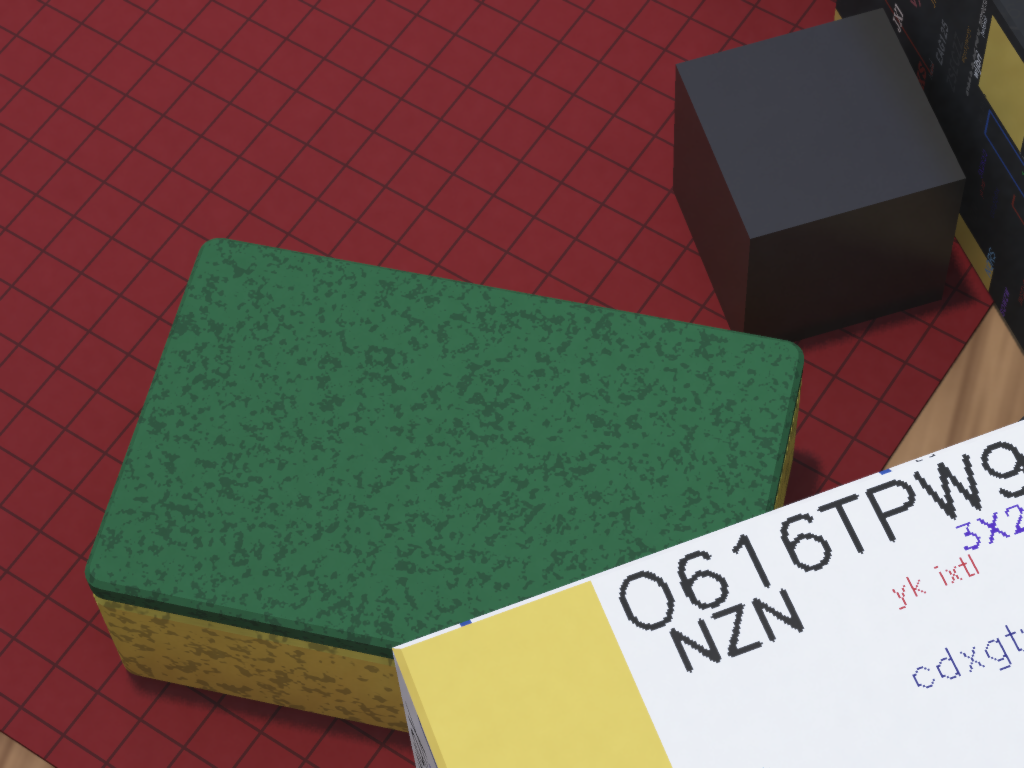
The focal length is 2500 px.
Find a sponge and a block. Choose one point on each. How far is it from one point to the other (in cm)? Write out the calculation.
Sponge: pixel (409, 467), depth ≈ 41.5 cm
Block: pixel (815, 179), depth ≈ 43.8 cm
Offset across the image ≈ 8.6 cm
Depth offset = 43.8 − 41.5 = 2.3 cm
Distance = √(offset across the image² + depth offset²) = √(8.6² + 2.3²) = 8.9 cm
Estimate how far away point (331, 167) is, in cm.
49.3
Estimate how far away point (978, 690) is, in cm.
25.5
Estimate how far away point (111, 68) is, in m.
0.507
